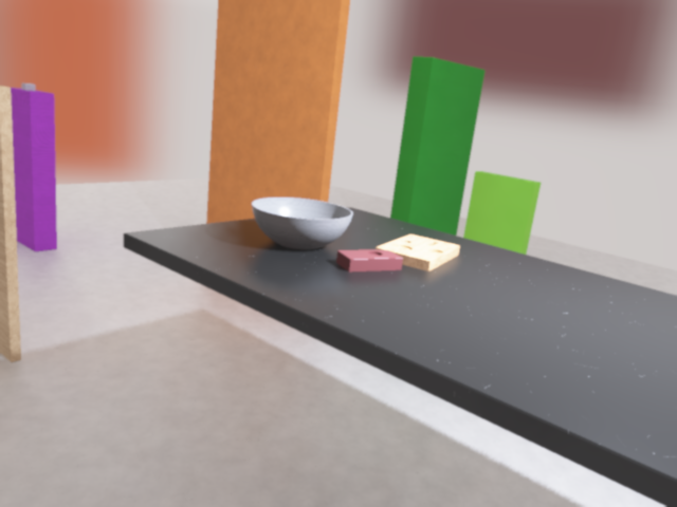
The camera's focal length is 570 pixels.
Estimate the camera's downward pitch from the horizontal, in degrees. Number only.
15
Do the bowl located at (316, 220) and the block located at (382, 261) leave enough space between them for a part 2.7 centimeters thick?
yes
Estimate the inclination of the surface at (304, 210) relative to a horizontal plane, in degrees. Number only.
67
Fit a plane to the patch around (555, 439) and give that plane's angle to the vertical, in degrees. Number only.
0
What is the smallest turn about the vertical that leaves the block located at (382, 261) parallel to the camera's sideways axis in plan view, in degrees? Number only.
26
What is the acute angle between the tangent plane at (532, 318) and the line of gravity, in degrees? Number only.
90
